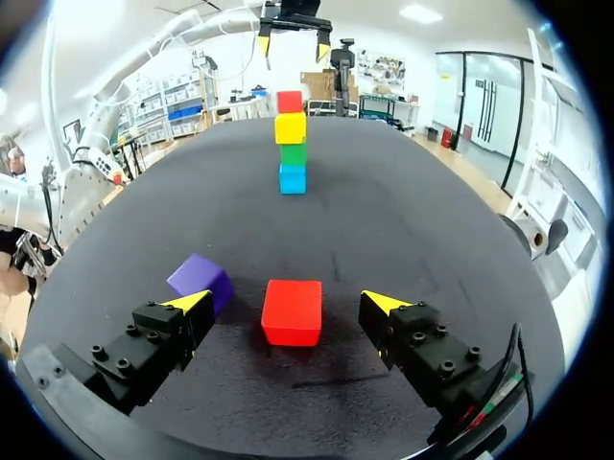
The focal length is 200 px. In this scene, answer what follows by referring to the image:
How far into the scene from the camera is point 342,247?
168 millimetres

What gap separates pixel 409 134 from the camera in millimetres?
3542

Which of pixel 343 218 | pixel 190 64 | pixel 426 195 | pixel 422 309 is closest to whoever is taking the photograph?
pixel 422 309

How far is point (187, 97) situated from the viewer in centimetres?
344.3

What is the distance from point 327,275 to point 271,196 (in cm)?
12.5

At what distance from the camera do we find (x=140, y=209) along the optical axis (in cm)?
23.3

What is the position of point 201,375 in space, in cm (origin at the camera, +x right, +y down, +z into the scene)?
(-5.4, 9.0, 8.6)

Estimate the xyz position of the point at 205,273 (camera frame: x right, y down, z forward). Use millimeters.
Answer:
(-53, 31, 112)

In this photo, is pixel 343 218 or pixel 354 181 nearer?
pixel 343 218

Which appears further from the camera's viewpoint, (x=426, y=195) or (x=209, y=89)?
(x=209, y=89)

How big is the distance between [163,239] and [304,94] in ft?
14.355

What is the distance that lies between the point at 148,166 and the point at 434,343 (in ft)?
10.947

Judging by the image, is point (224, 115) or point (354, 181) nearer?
point (354, 181)

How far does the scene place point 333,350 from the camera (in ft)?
0.335

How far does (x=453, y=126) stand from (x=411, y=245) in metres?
4.875

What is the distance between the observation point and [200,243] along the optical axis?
0.177 meters

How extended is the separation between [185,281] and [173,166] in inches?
13.74

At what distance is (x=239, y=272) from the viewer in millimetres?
151

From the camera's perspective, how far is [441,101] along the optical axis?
3075mm

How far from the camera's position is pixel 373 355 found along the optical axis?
0.096 metres

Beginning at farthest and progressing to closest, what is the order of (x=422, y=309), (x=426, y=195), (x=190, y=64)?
(x=190, y=64) → (x=426, y=195) → (x=422, y=309)

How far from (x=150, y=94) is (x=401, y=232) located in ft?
18.807

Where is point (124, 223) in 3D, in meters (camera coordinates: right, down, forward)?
(-0.233, 0.001, 0.207)
